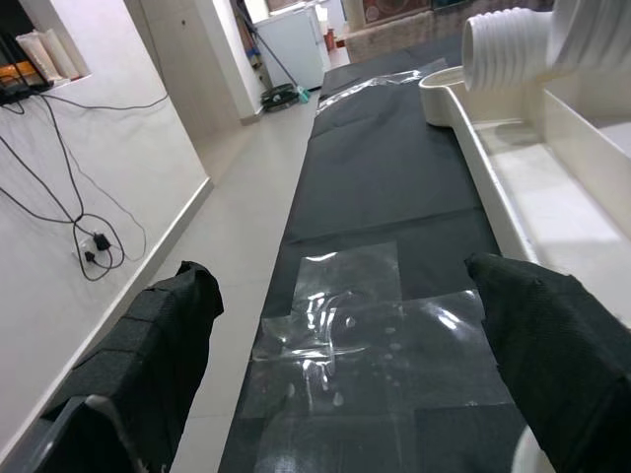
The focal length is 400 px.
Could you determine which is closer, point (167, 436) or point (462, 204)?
point (167, 436)

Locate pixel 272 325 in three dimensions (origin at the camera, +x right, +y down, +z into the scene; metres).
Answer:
(-0.026, 0.045, 0.209)

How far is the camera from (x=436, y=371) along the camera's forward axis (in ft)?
0.509

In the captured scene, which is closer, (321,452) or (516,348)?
(516,348)

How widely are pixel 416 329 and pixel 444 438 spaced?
0.170ft

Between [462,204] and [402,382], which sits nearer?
[402,382]

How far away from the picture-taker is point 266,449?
14.8cm

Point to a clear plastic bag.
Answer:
(355, 325)

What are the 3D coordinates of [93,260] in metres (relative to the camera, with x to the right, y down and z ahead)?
(-0.883, 0.085, 1.537)

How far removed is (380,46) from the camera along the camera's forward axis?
119.1cm

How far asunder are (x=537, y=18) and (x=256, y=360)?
0.270 metres

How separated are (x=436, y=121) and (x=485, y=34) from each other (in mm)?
100

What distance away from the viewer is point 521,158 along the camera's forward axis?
275 mm

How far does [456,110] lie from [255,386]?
0.794 feet

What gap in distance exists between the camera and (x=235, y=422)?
165 mm

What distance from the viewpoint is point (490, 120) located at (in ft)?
1.089

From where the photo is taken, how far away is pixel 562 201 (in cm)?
22.7

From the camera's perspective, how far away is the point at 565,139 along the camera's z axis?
9.72 inches
